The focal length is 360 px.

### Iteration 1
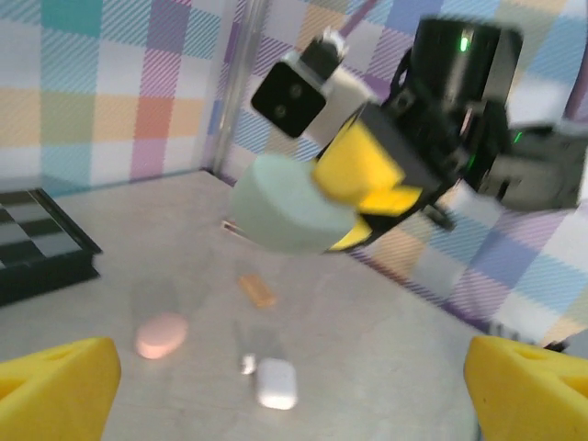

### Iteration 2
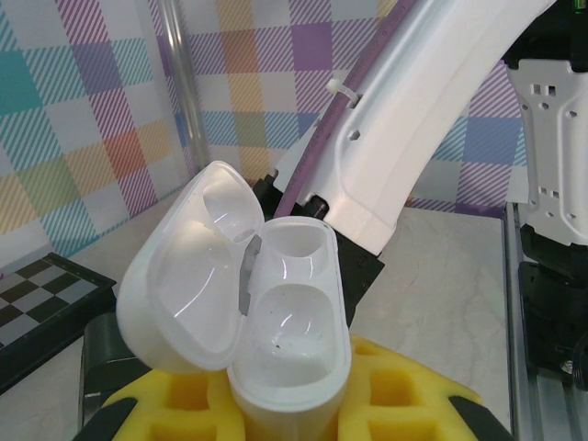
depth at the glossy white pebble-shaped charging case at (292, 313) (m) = 0.071
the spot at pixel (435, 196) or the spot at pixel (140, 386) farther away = spot at pixel (435, 196)
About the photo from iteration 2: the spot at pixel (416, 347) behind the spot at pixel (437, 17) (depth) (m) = 0.253
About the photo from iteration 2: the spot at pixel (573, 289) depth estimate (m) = 0.386
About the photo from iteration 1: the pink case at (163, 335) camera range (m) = 0.395
